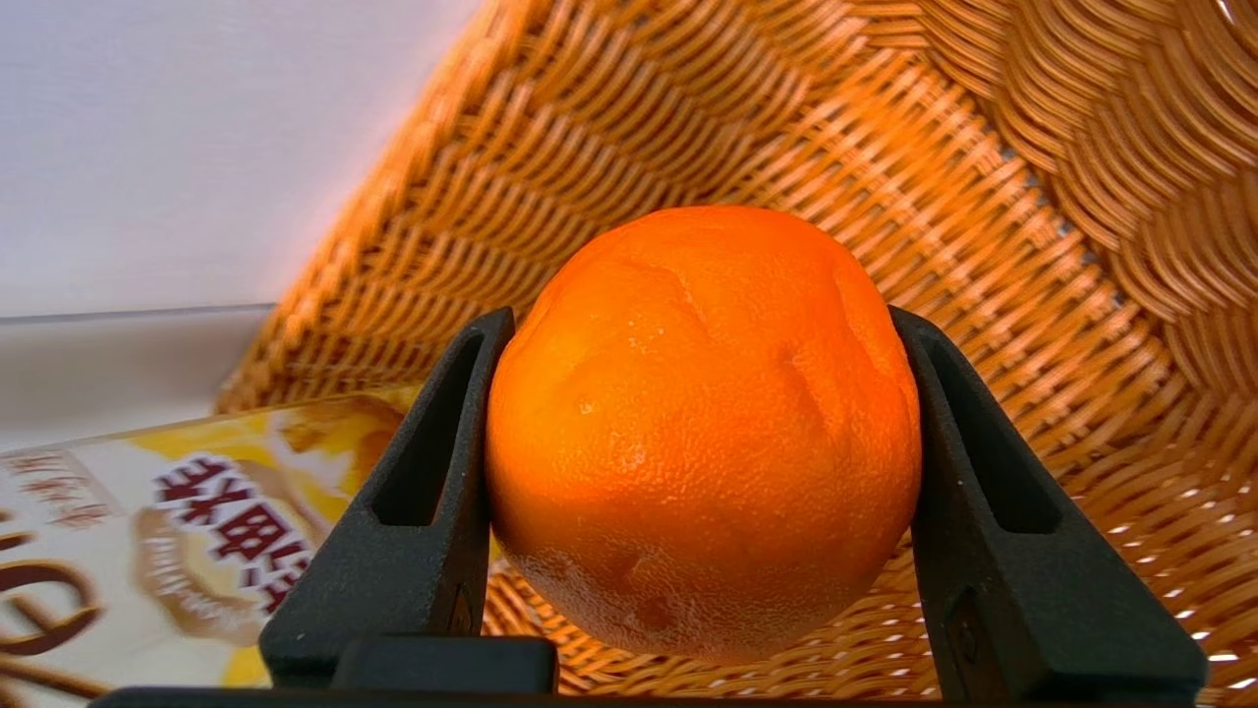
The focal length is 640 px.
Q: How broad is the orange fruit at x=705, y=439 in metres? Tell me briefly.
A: Around 0.060 m, I'd say.
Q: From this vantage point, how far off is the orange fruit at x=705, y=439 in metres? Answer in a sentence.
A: I'd say 0.076 m.
